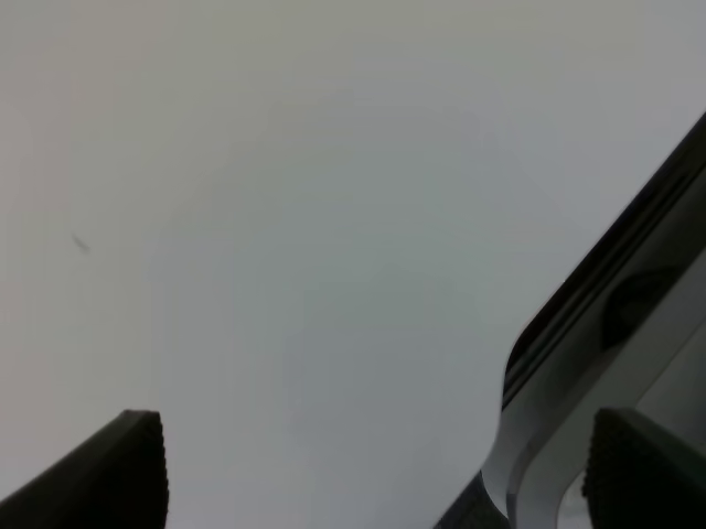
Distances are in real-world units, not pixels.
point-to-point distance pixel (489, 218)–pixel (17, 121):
24.1 centimeters
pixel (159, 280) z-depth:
33.2 centimeters
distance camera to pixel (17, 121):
33.6 centimeters
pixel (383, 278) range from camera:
33.4 centimeters
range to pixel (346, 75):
34.0 centimeters
